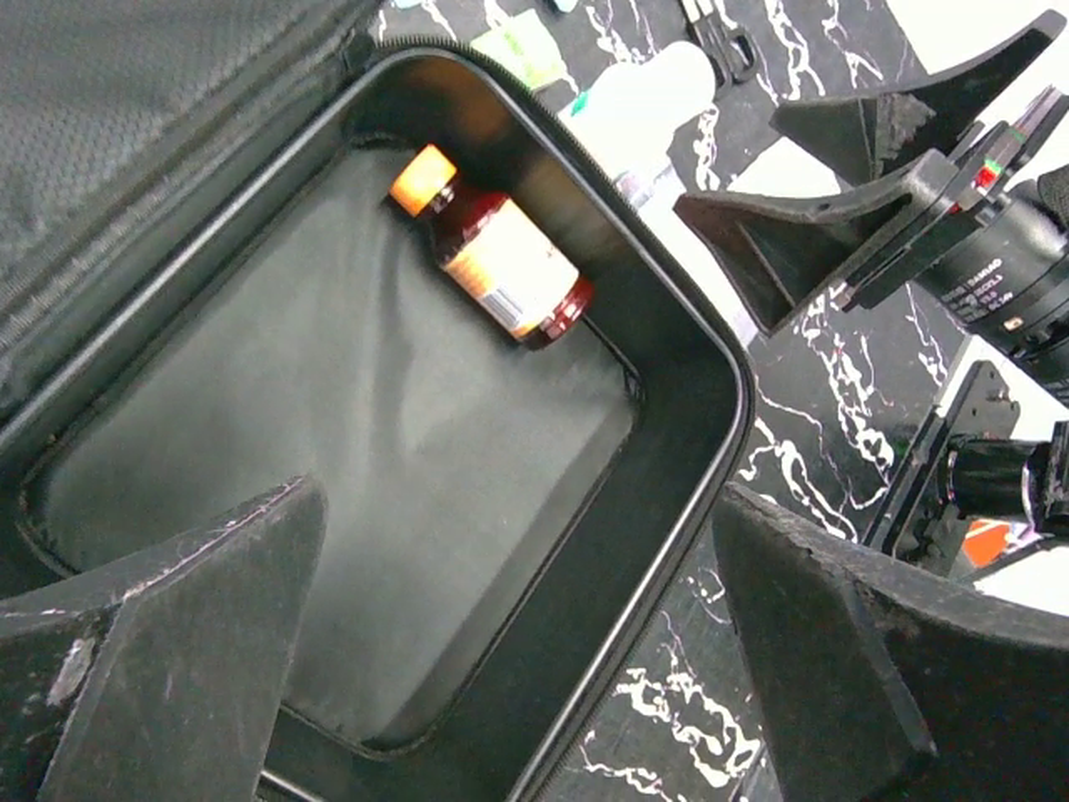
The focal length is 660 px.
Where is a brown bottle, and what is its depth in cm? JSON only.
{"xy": [491, 249], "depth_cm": 28.7}
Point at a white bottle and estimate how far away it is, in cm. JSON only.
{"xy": [625, 117], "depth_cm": 29.2}
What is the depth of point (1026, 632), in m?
0.06
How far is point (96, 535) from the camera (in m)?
0.25
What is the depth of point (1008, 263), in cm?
25.5
